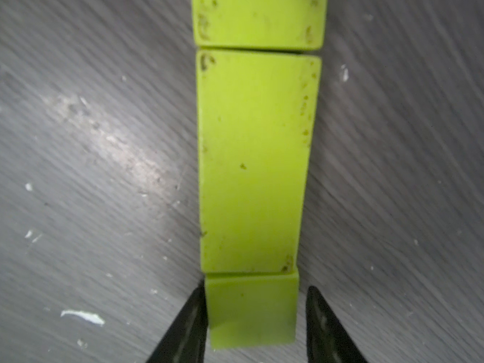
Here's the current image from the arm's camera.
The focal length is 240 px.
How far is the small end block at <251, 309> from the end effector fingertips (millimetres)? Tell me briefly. 19 millimeters, roughly.
